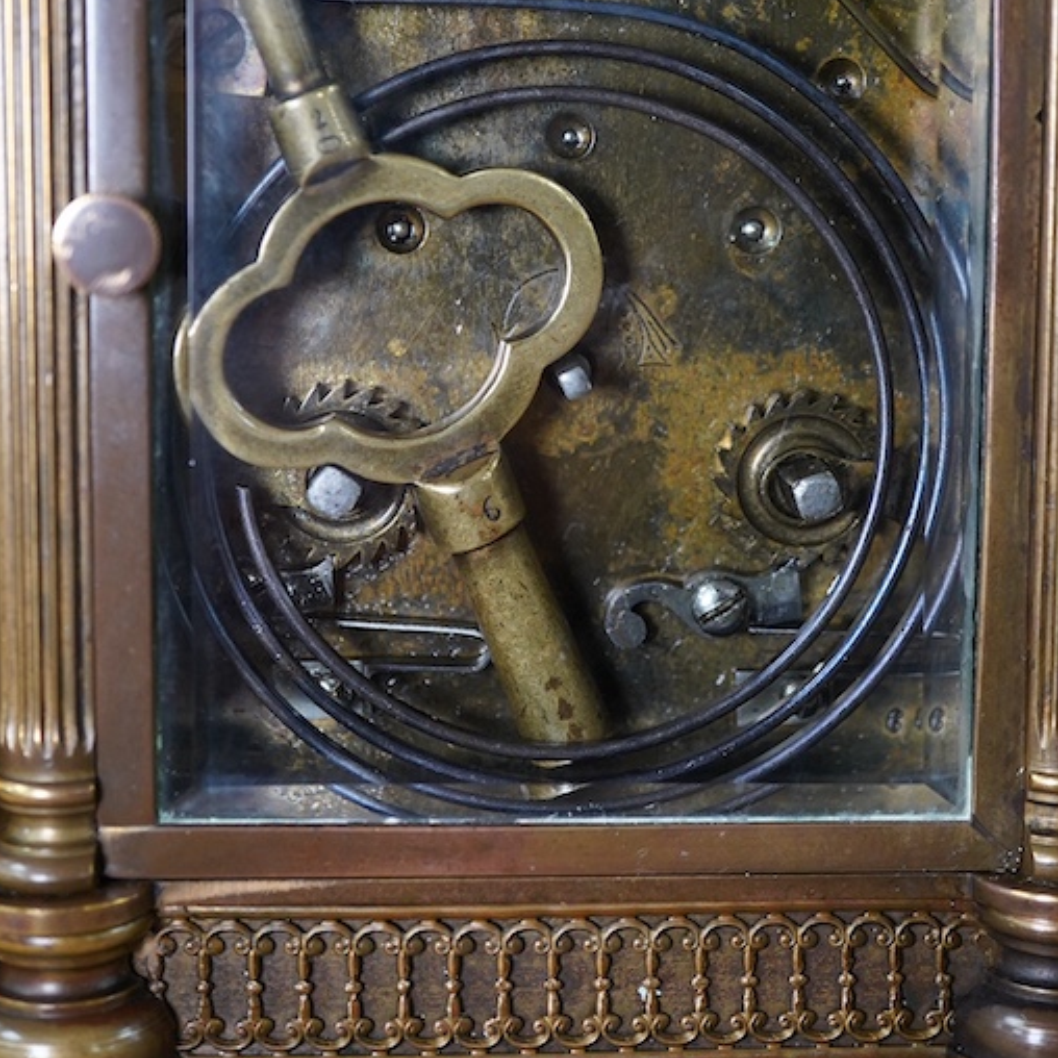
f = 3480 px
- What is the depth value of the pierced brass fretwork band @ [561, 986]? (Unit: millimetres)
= 257
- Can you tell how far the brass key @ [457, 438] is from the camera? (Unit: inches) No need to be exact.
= 10
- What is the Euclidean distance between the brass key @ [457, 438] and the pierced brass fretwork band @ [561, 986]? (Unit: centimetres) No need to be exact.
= 4
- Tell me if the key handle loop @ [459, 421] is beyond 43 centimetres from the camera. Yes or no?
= No.
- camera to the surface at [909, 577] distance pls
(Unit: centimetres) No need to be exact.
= 26
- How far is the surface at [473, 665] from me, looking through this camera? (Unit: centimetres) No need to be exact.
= 26
